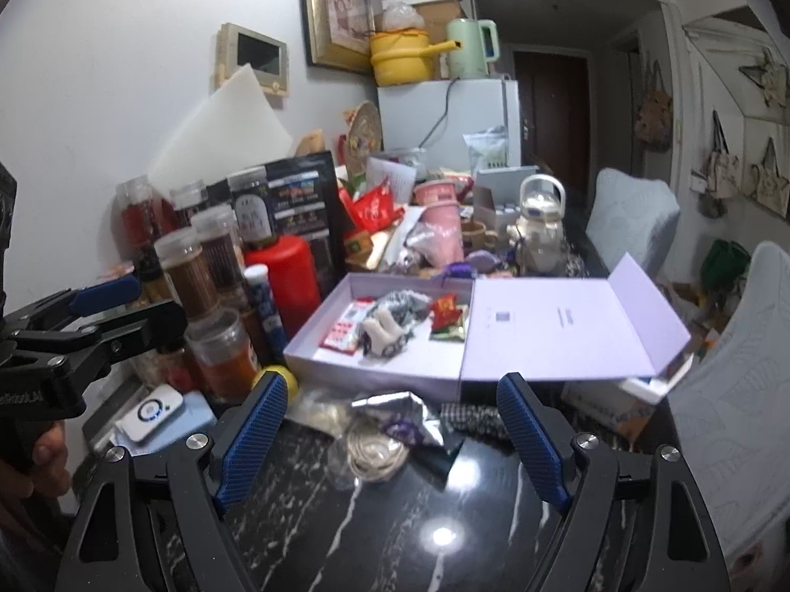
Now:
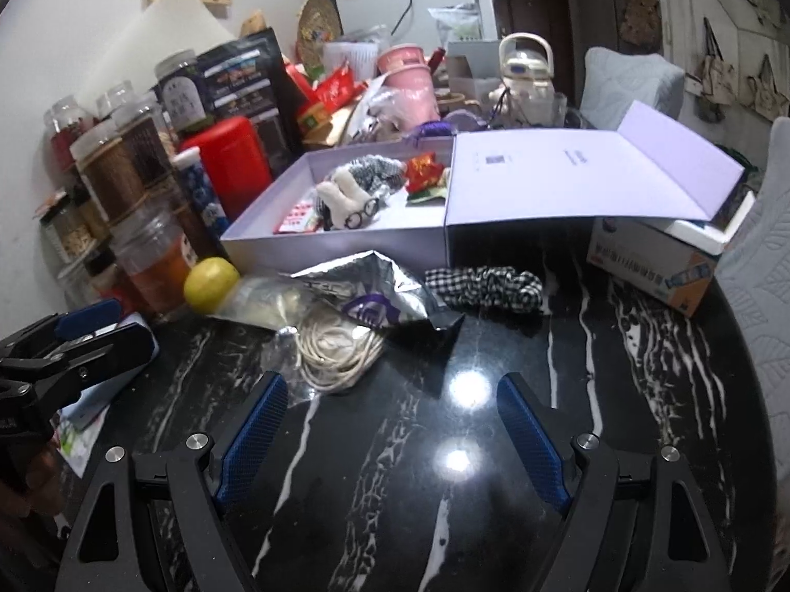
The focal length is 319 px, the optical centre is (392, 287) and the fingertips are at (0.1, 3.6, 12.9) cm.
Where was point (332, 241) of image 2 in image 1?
[378, 376]
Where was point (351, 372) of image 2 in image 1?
[386, 470]
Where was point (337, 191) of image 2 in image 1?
[379, 326]
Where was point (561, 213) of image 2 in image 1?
[544, 377]
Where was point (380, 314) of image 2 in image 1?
[409, 434]
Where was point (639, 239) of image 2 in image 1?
[600, 387]
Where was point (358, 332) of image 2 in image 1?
[392, 444]
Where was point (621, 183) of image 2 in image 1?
[595, 345]
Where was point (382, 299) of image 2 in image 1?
[412, 425]
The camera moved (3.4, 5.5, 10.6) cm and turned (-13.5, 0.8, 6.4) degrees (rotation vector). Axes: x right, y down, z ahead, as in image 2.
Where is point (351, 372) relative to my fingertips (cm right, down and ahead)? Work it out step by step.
Match in image 1: (386, 470)
Lens distortion: too large to triangulate
Depth ≈ 20.3 cm
Right of the camera ≈ -2.7 cm
Down from the camera ≈ 5.6 cm
From the fingertips = (right, down, depth) − fingertips = (-2.7, 5.6, 20.3) − (0.1, 3.6, 12.9) = (-2.8, 2.0, 7.4) cm
If I closed now, would that point be between the fingertips? no
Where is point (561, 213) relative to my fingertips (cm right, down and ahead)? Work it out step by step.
Match in image 1: (544, 377)
Lens distortion: too large to triangulate
Depth ≈ 19.6 cm
Right of the camera ≈ 11.8 cm
Down from the camera ≈ -5.1 cm
From the fingertips = (right, down, depth) − fingertips = (11.8, -5.1, 19.6) − (0.1, 3.6, 12.9) = (11.7, -8.7, 6.7) cm
If I closed now, would that point be between the fingertips? no
